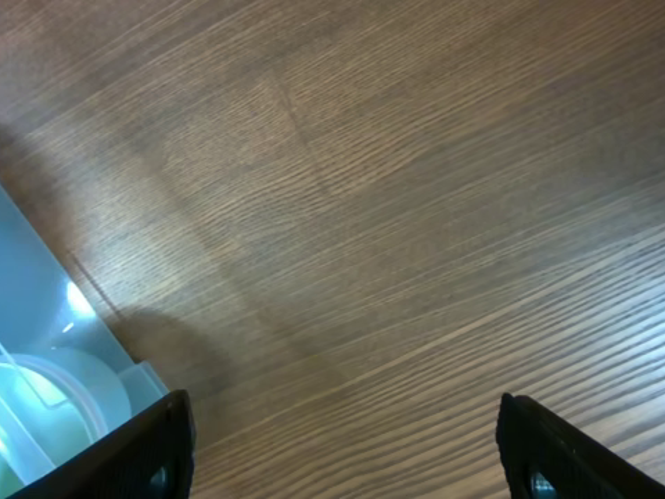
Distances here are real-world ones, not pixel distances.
> I'd like to know the distance between the spot at pixel 438,144 and the spot at pixel 529,452.
Approx. 248 millimetres
> Distance of the spot at pixel 624,97 from the lens?
Approx. 281 millimetres
> i need the depth for the spot at pixel 232,361
Approx. 339 millimetres
> quick check: the spot at pixel 38,383 or the spot at pixel 529,452 closer to cam?
The spot at pixel 529,452
